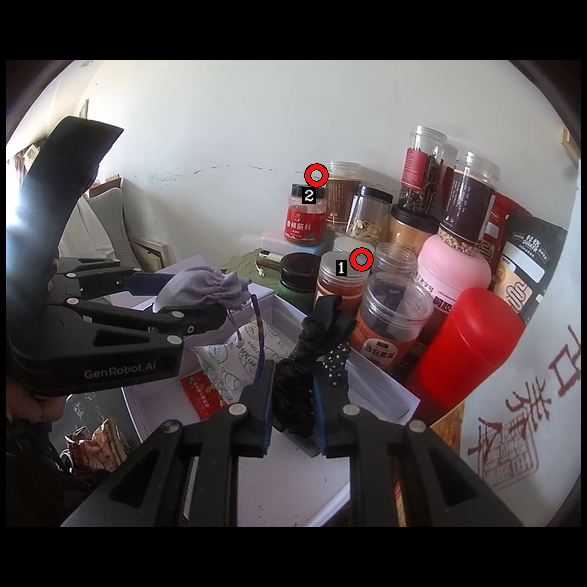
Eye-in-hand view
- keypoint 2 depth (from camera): 360mm.
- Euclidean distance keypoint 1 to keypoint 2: 217mm.
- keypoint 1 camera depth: 262mm.
